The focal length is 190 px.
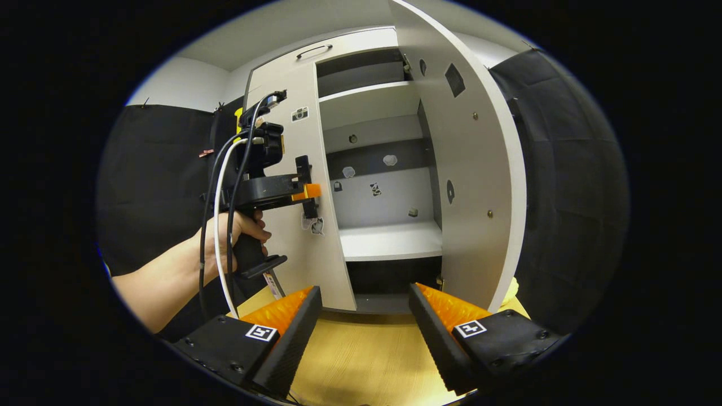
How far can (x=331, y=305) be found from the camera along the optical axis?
486 mm

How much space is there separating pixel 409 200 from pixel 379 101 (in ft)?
1.29

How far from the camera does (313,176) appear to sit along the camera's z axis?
37.6cm

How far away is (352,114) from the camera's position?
520 mm

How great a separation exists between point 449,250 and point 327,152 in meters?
0.57

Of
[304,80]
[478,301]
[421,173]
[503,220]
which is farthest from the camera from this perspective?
[421,173]

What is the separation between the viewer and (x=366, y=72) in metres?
0.46

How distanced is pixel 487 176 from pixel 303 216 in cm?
37.4

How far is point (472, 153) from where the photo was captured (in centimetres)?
15.0

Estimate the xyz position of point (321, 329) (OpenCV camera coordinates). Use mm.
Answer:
(-140, 478, 479)

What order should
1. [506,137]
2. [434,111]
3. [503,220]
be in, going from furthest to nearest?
1. [434,111]
2. [503,220]
3. [506,137]

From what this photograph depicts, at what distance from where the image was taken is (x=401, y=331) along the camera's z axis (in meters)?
0.43

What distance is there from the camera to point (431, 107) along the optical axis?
262 millimetres

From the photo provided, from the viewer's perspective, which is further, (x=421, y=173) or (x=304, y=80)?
(x=421, y=173)

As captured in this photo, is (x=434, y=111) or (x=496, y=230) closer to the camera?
(x=496, y=230)

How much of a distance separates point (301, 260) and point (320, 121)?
15.52 inches

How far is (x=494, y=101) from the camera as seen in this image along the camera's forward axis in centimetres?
8.0

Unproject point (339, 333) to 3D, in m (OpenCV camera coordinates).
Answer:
(-0.076, 0.471, 0.456)

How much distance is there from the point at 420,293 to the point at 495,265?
71mm

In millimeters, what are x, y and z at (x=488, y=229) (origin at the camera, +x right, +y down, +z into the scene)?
(114, 23, 135)

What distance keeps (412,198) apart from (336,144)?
36.6 cm

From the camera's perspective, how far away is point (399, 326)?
458 millimetres

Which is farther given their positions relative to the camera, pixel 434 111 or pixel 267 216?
pixel 267 216
